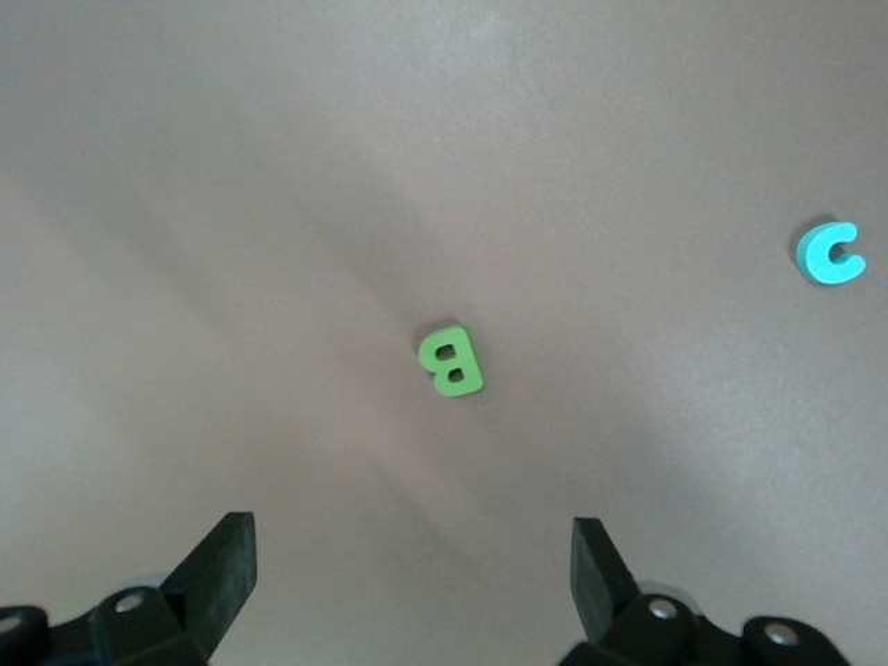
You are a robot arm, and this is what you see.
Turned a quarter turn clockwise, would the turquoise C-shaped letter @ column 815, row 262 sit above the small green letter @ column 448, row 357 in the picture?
no
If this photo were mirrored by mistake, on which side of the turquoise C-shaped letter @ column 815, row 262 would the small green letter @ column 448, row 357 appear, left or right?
right
